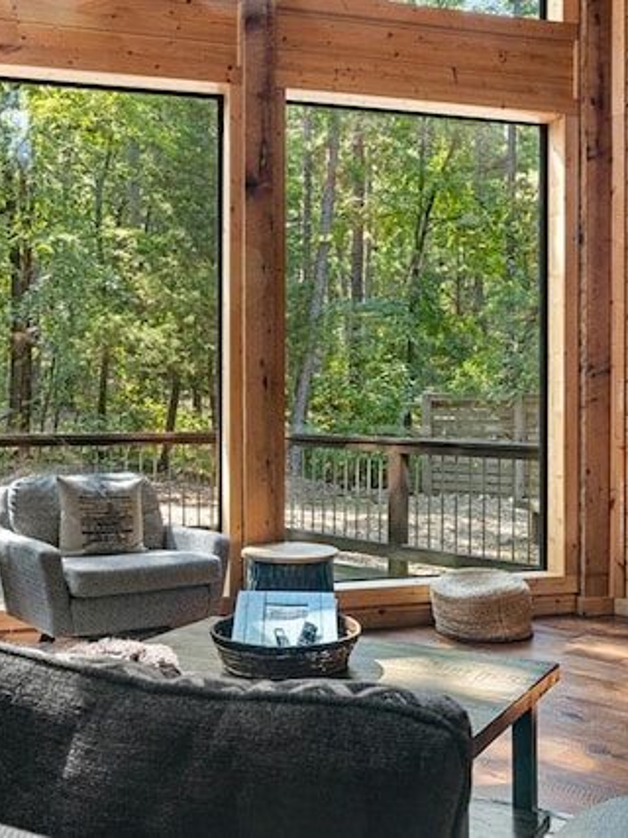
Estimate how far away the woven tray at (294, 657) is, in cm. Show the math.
Opposite edges: (210, 638), (359, 638)
Physical size: about 35.0 cm
Size in pixels = 359 - 210 = 149 px
Focal length: about 970 px
Depth = focal length * physical size / size in pixels = 970 * 35.0 / 149 = 227.9 cm
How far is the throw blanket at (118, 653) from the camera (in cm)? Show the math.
Opposite edges: (55, 649), (181, 671)
Physical size: about 28.0 cm
Size in pixels = sqrt((181 - 55)^2 + (671 - 649)^2) = 128 px
Depth = focal length * physical size / size in pixels = 970 * 28.0 / 128 = 212.2 cm
